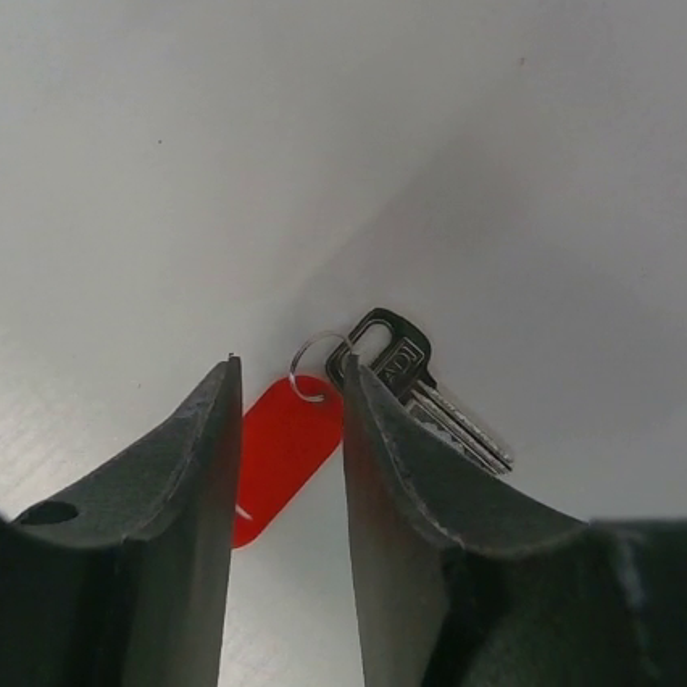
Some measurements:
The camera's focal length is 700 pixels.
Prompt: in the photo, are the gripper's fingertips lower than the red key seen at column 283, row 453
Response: no

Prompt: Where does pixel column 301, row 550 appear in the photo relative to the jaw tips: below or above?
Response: below

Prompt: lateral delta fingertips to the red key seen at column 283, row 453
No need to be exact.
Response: left 2 mm

